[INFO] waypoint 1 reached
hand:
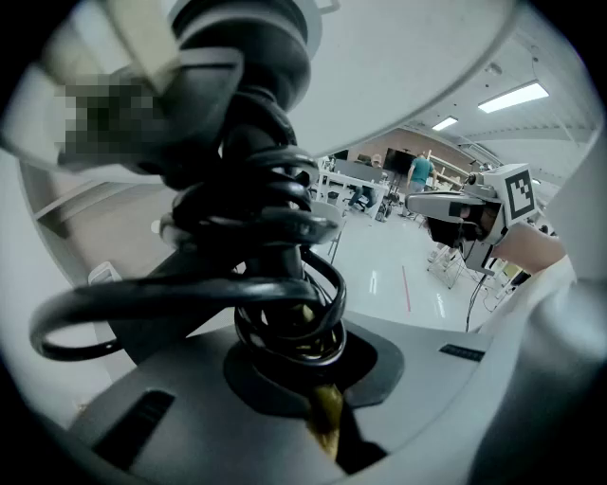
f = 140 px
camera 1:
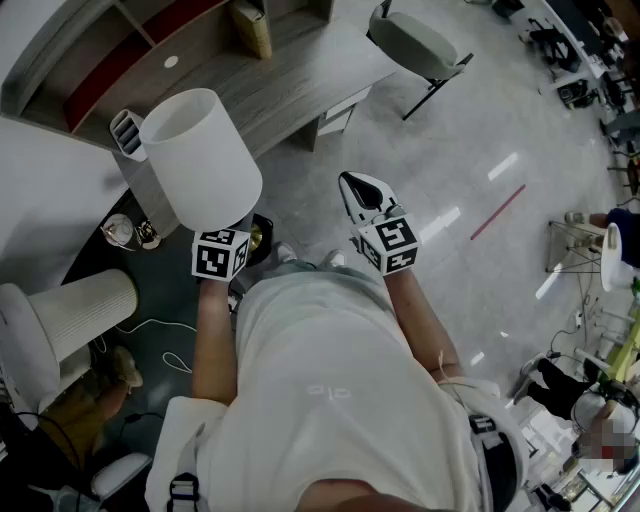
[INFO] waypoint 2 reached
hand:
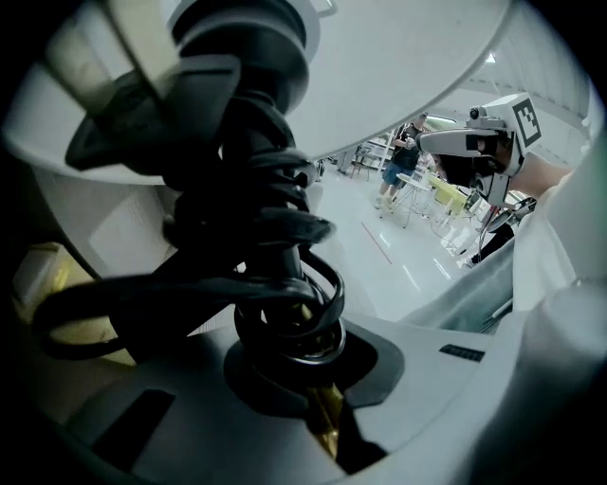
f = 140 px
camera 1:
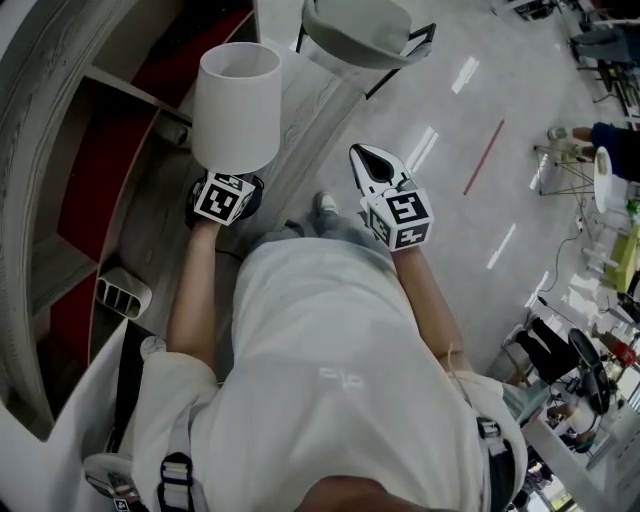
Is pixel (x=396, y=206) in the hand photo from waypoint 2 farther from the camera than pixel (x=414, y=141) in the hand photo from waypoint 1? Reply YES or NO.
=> NO
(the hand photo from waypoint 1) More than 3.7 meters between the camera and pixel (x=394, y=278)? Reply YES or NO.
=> NO
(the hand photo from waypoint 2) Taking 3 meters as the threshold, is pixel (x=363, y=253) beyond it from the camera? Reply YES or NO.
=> NO
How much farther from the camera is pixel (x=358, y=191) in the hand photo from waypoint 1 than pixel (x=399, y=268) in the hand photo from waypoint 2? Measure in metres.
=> 1.30 meters
